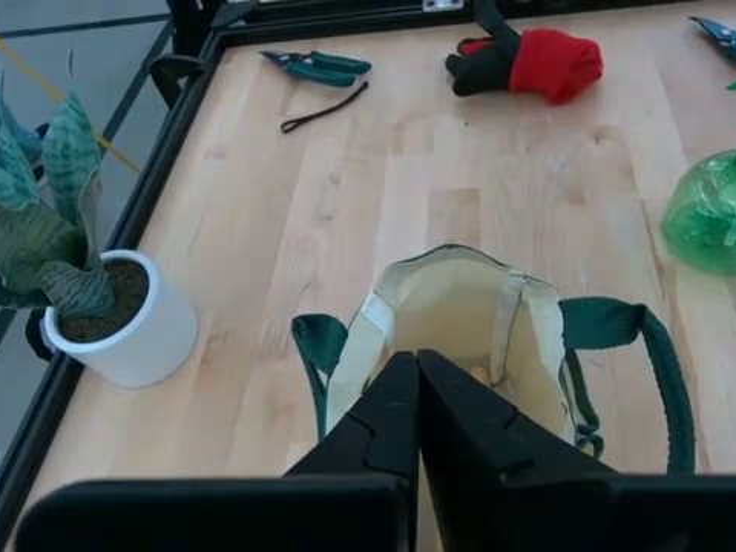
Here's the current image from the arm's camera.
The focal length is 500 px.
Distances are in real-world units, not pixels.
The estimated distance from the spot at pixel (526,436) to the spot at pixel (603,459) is 31.2 cm.
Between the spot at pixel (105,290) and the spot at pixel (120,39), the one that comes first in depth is the spot at pixel (105,290).
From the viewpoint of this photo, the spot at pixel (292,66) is 62.3 cm away.
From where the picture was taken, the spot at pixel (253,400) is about 39.6 cm away.
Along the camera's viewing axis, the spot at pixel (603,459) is 32.9 cm out.
